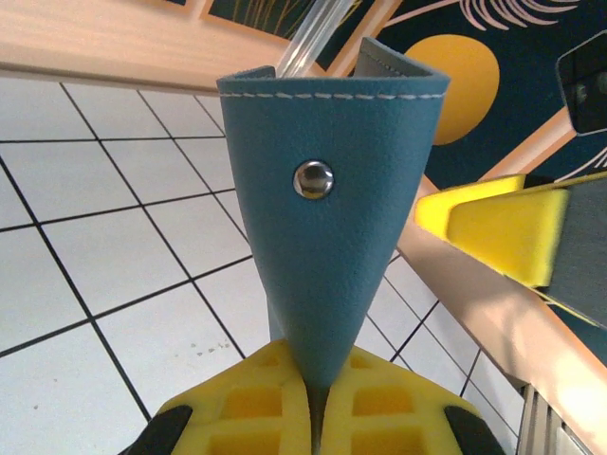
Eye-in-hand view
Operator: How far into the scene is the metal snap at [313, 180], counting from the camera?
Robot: Close to 61 mm.
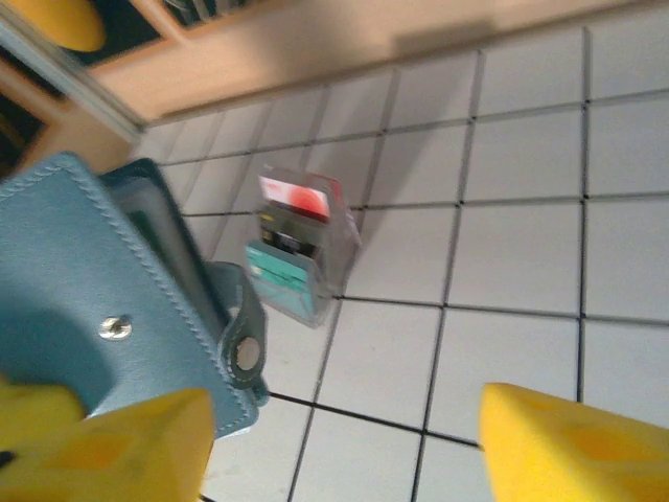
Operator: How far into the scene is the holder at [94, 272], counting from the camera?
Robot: Close to 120 mm.
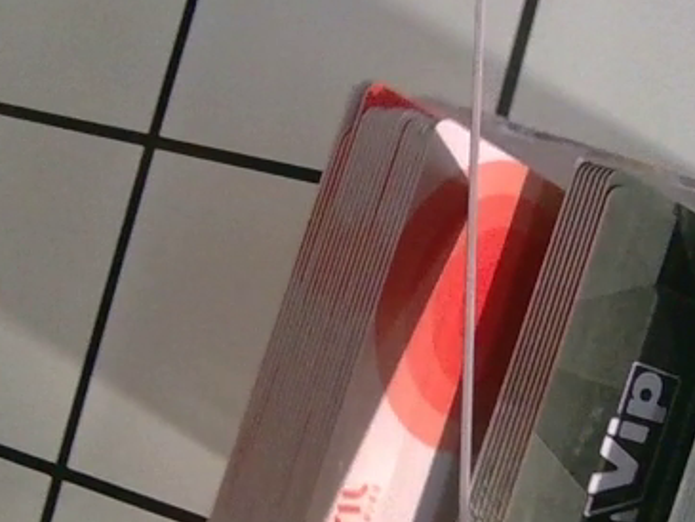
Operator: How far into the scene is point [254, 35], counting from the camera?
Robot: Close to 226 mm.
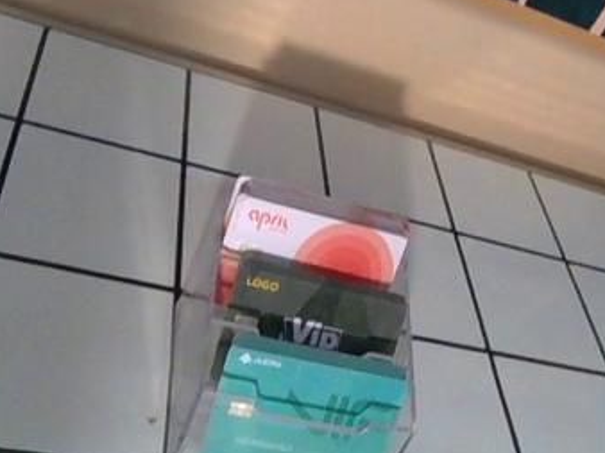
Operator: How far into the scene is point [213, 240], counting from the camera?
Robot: Close to 349 mm.
